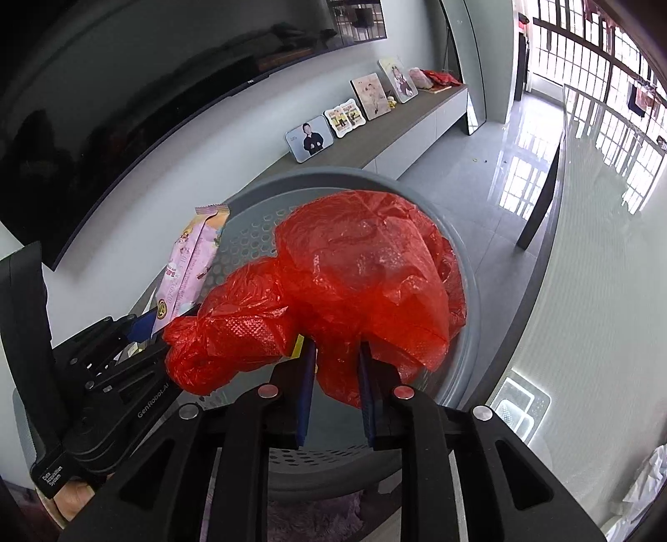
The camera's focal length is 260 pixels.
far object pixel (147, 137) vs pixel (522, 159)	Pixel (522, 159).
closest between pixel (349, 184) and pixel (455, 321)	Pixel (455, 321).
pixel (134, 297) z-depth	631mm.
